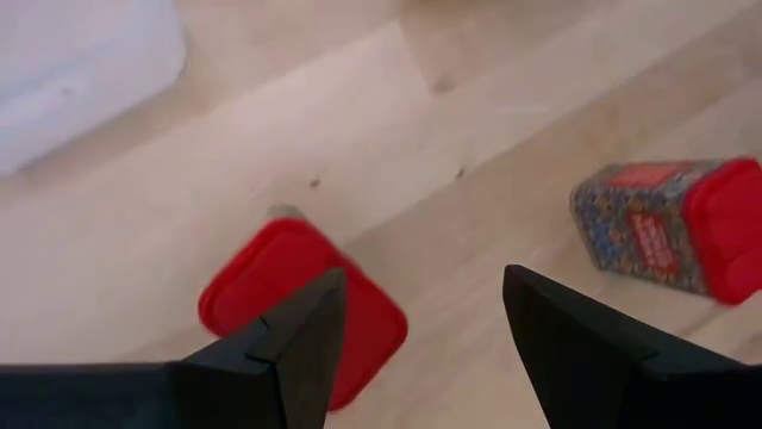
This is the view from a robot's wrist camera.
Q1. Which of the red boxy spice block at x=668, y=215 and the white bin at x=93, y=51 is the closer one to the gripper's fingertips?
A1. the red boxy spice block

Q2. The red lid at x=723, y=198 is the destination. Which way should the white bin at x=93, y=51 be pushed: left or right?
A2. right

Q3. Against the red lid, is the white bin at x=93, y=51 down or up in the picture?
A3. up

